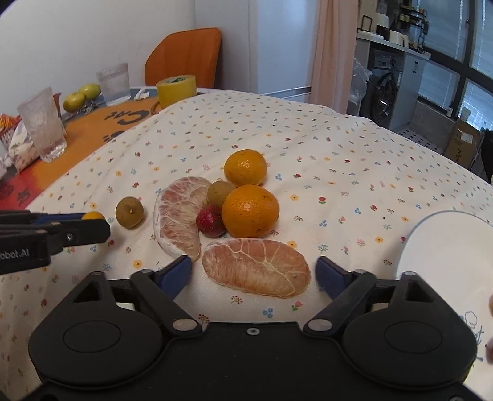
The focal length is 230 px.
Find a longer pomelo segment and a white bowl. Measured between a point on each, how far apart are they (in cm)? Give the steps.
Longer pomelo segment: pixel (177, 216), depth ≈ 17.6 cm
White bowl: pixel (447, 247), depth ≈ 13.8 cm
Difference across the image ≈ 22.4 cm
Depth difference = 17.6 - 13.8 = 3.8 cm
Total distance = √(difference across the image² + depth difference²) = √(22.4² + 3.8²) = 22.7 cm
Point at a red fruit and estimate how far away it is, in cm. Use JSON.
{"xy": [210, 221], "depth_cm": 16.9}
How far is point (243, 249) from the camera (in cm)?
14.9
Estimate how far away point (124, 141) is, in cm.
28.7
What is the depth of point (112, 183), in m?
0.211
